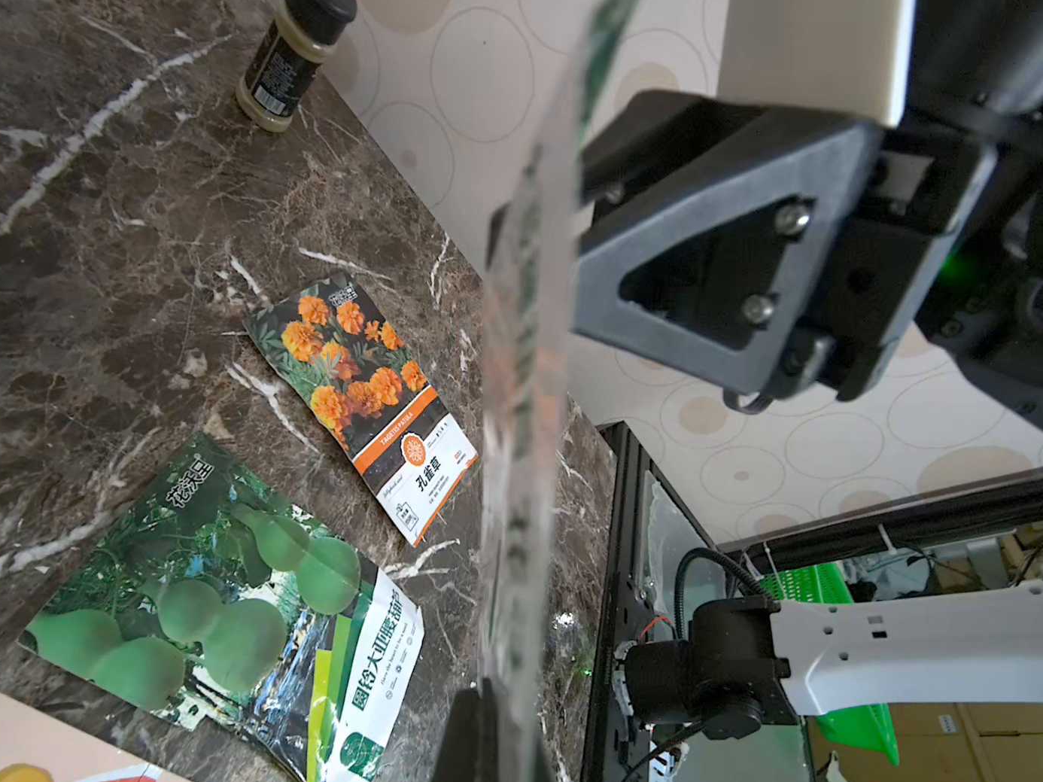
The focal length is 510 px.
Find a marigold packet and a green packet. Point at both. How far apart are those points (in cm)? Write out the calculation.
Marigold packet: at (326, 339), depth: about 35.2 cm
Green packet: at (221, 615), depth: about 24.4 cm
Gap across the image: about 14.3 cm
Depth gap = 35.2 - 24.4 = 10.8 cm
Distance = sqrt(gap across the image^2 + depth gap^2) = sqrt(14.3^2 + 10.8^2) = 17.9 cm
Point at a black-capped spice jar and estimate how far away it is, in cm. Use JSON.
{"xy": [317, 9], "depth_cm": 31.4}
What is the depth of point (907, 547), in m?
0.645
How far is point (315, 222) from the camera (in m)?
0.389
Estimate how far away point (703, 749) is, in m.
0.547
